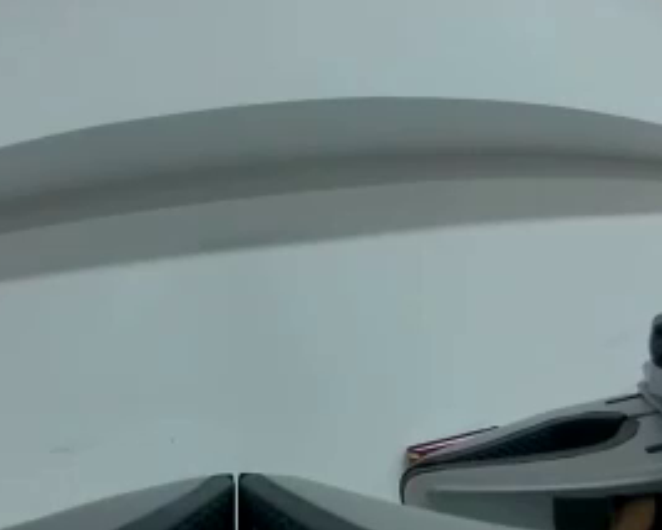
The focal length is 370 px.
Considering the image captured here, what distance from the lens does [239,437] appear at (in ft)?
1.608

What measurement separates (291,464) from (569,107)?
32.30 inches

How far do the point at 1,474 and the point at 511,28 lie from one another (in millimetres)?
1261

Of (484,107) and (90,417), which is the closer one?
(90,417)

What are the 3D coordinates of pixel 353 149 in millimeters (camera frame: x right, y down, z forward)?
(43, -206, 672)

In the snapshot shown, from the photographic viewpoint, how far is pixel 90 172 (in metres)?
0.512

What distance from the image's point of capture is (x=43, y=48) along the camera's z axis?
1.581 feet

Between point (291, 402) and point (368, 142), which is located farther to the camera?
point (368, 142)

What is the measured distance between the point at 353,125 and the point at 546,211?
471 millimetres

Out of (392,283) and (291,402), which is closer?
(291,402)

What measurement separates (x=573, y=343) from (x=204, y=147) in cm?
76.0

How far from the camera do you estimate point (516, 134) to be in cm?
73.7

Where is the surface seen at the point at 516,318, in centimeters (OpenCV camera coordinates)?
(34.1, 9.2, 67.6)

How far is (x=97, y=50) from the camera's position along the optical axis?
499 mm

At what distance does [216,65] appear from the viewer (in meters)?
0.531

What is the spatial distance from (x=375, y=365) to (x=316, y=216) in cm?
26.5

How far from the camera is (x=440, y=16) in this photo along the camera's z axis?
2.299 feet

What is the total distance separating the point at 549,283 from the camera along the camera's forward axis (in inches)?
28.51

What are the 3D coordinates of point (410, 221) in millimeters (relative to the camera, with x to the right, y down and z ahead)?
(143, -78, 688)

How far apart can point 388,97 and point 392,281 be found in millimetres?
293

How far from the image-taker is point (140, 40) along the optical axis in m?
0.524
